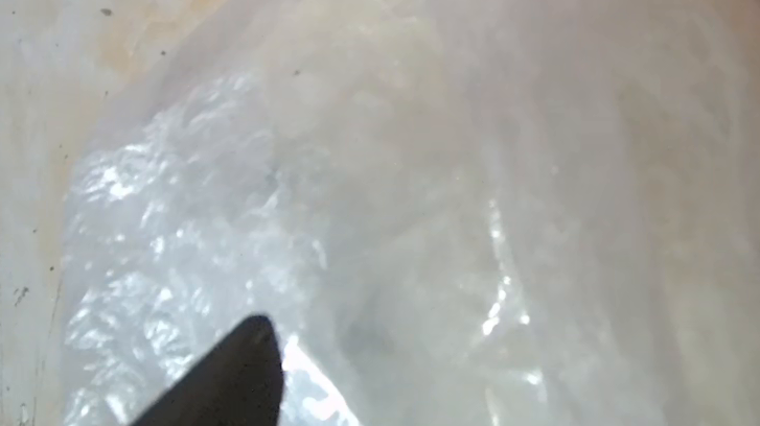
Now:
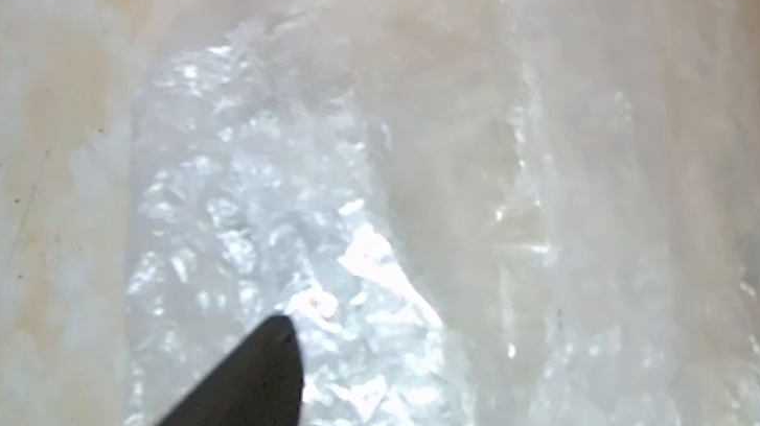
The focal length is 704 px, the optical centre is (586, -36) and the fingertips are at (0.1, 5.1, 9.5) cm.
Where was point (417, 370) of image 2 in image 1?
out of view
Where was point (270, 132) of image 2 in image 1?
[197, 246]
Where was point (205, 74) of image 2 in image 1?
[127, 176]
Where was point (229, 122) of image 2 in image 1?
[159, 231]
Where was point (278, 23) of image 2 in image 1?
[196, 113]
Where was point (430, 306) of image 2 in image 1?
out of view
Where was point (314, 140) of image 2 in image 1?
[237, 260]
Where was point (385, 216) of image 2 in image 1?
[327, 352]
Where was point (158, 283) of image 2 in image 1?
[93, 425]
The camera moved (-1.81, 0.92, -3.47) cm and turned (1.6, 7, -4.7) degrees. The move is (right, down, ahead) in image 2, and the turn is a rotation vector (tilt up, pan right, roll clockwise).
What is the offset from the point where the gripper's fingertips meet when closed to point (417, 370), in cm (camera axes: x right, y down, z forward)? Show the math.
In image 1: out of view, so can't triangulate
Depth ≈ 13.5 cm
Right of the camera ≈ -3.3 cm
Down from the camera ≈ 7.3 cm
Offset = (right, down, depth) − fingertips = (-3.3, 7.3, 13.5) − (0.1, 5.1, 9.5) = (-3.4, 2.2, 4.0) cm
Between the fingers? no
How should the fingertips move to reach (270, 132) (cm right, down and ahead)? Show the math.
In image 1: (197, 246)
Lens distortion: small
With the camera's turn undone = (197, 246) rotated by (-1.6, -7, 4.7) degrees = (45, 254)
Parallax in x = 45 − 270 = -225 px
Pixels from centre = 45 − 586 = -541 px
Depth = (focal length × move right − pixels from centre × move ahead) / parallax = (704 × (-1.81) − (-541) × (-3.47)) / (-225) = (-1274.24 − 1877.27) / (-225) = -3151.51 / (-225) = 14.0 cm
Right of the camera ≈ -6.3 cm
Down from the camera ≈ 3.1 cm
Offset = (right, down, depth) − fingertips = (-6.3, 3.1, 14.0) − (0.1, 5.1, 9.5) = (-6.4, -2.0, 4.5) cm
Between the fingers? no
